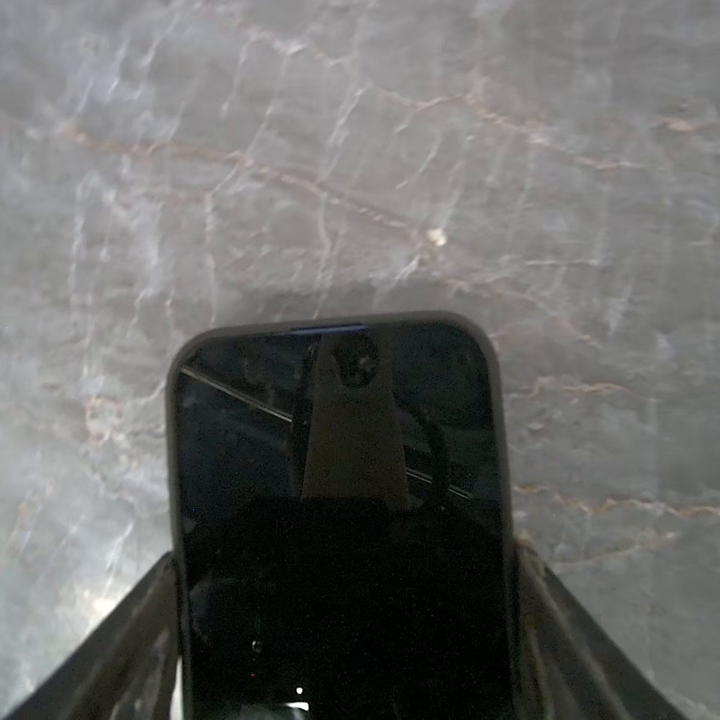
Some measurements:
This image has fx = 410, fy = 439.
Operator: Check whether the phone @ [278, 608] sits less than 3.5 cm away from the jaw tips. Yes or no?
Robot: Yes.
